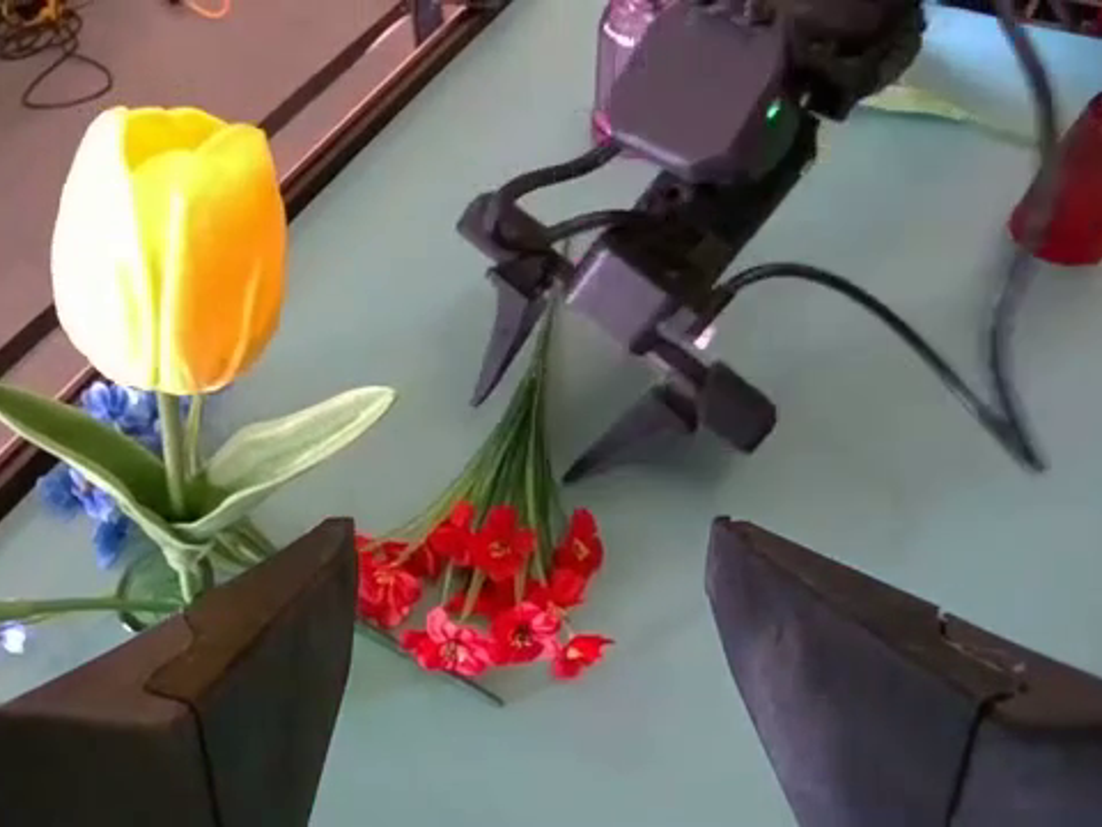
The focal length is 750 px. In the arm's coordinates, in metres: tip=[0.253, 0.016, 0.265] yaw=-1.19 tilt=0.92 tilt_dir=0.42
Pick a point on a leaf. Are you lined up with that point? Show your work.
Leaf: at (272, 449)
Where the gripper would land if it went straight down: (528, 785)
Gap right in the picture ≈ -0.061 m
Gap up in the picture ≈ 0.046 m
Picture right, in the arm's axes = (cos(yaw), sin(yaw)) = (cos(-1.19), sin(-1.19)) = (0.372, -0.928)
Picture up, in the arm's axes = (-sin(yaw), cos(yaw)) = (0.928, 0.372)
Move = gap right × picture right + gap up × picture up = -0.061 × (0.372, -0.928) + 0.046 × (0.928, 0.372) = (0.020, 0.074) m
Goal = tip + move = (0.253, 0.016) + (0.020, 0.074) = (0.273, 0.090) m
Length of the move = √(0.020² + 0.074²) = 0.077 m
Lined up (within 0.02 m)? 0.077 ≥ 0.02, so no
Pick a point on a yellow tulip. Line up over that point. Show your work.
Yellow tulip: at (171, 219)
Where the gripper would land if it went straight down: (528, 785)
Gap right in the picture ≈ -0.050 m
Gap up in the picture ≈ 0.034 m
Picture right, in the arm's axes = (cos(yaw), sin(yaw)) = (cos(-1.19), sin(-1.19)) = (0.372, -0.928)
Picture up, in the arm's axes = (-sin(yaw), cos(yaw)) = (0.928, 0.372)
Move = gap right × picture right + gap up × picture up = -0.050 × (0.372, -0.928) + 0.034 × (0.928, 0.372) = (0.013, 0.059) m
Goal = tip + move = (0.253, 0.016) + (0.013, 0.059) = (0.266, 0.075) m
Length of the move = √(0.013² + 0.059²) = 0.060 m
Lined up before the move (within 0.02 m)? 0.060 ≥ 0.02, so no
